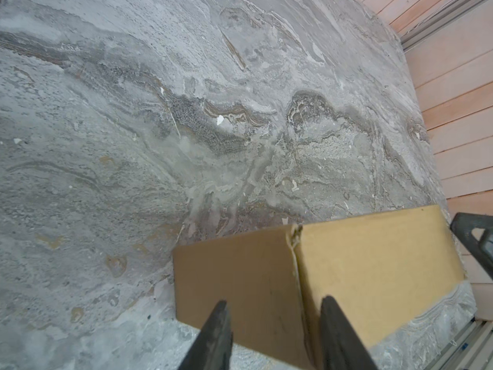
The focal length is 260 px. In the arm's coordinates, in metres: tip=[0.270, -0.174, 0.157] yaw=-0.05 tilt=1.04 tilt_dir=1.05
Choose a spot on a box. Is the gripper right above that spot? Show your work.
Box: at (354, 269)
Going straight down, the gripper lands at: (153, 301)
Gap right in the picture ≈ 0.041 m
Gap up in the picture ≈ 0.014 m
Picture right, in the arm's axes = (cos(yaw), sin(yaw)) = (cos(-0.05), sin(-0.05)) = (0.999, -0.050)
Picture up, in the arm's axes = (-sin(yaw), cos(yaw)) = (0.050, 0.999)
Move = gap right × picture right + gap up × picture up = 0.041 × (0.999, -0.050) + 0.014 × (0.050, 0.999) = (0.042, 0.012) m
Goal = tip + move = (0.270, -0.174) + (0.042, 0.012) = (0.312, -0.162) m
Distance to move = √(0.042² + 0.012²) = 0.044 m
Lined up (within 0.02 m)? 0.044 ≥ 0.02, so no
